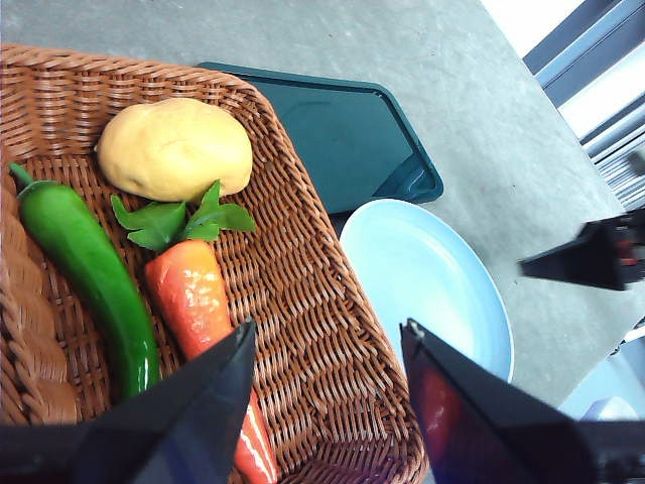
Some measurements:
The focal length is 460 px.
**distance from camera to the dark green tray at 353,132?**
49.0 cm.

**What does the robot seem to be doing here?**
It seems to be getting ready to pick up or sort the items in the basket.

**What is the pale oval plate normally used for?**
Serving food

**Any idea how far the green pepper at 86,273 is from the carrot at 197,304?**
5.7 cm.

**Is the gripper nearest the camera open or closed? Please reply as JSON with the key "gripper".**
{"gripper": "open"}

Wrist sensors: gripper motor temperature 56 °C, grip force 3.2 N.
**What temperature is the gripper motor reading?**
The gripper motor temperature is 56 °C.

